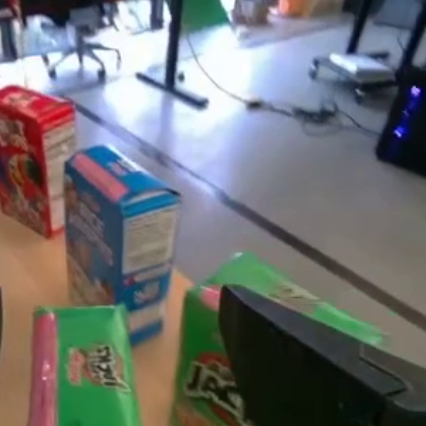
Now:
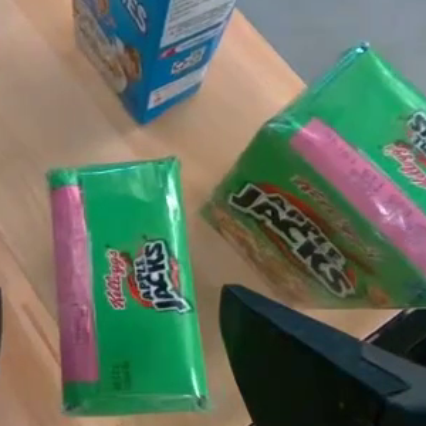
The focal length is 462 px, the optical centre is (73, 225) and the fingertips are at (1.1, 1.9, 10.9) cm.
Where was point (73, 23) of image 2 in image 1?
[67, 283]
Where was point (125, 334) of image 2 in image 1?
[79, 400]
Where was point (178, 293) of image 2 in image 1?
[120, 378]
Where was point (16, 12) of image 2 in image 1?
[27, 278]
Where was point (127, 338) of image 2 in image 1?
[80, 403]
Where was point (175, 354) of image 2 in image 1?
[117, 418]
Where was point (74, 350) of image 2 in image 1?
[39, 413]
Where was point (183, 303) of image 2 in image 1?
[125, 385]
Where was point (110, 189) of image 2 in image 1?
[75, 316]
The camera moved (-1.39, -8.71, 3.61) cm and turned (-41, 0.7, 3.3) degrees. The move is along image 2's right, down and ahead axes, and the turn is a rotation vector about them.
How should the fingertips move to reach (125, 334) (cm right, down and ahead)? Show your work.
Match in image 1: (79, 400)
Lens distortion: small
Without the rotation = (79, 400) rotated by (41, -0.7, -3.3) degrees = (73, 54)
Parallax in y = 54 - 334 = -280 px
Pixels from centre = 54 - 225 = -171 px
Depth = (focal length * move down - pixels from centre * move ahead) / parallax = (462 * (-8.71) - (-171) * 3.61) / (-280) = (-4024.02 - (-617.31)) / (-280) = -3406.71 / (-280) = 12.2 cm
Right of the camera = (x - centre x) * depth / focal length = (125 - 73) * 12.2 / 462 = 1.4 cm
Down from the camera = (y - centre y) * depth / focal length = (334 - 225) * 12.2 / 462 = 2.9 cm
From the fingertips = (right, down, depth) - fingertips = (1.4, 2.9, 12.2) - (1.1, 1.9, 10.9) = (0.3, 1.0, 1.3) cm
Between the fingers? maybe
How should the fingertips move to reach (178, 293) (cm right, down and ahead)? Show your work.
Match in image 1: (120, 378)
Lens distortion: small
Without the rotation = (120, 378) rotated by (41, -0.7, -3.3) degrees = (114, 29)
Parallax in y = 29 - 293 = -264 px
Pixels from centre = 29 - 225 = -196 px
Depth = (focal length * move down - pixels from centre * move ahead) / parallax = (462 * (-8.71) - (-196) * 3.61) / (-264) = (-4024.02 - (-707.56)) / (-264) = -3316.46 / (-264) = 12.6 cm
Right of the camera = (x - centre x) * depth / focal length = (178 - 73) * 12.6 / 462 = 2.9 cm
Down from the camera = (y - centre y) * depth / focal length = (293 - 225) * 12.6 / 462 = 1.9 cm
From the fingertips = (right, down, depth) - fingertips = (2.9, 1.9, 12.6) - (1.1, 1.9, 10.9) = (1.8, 0.0, 1.7) cm
Between the fingers? maybe
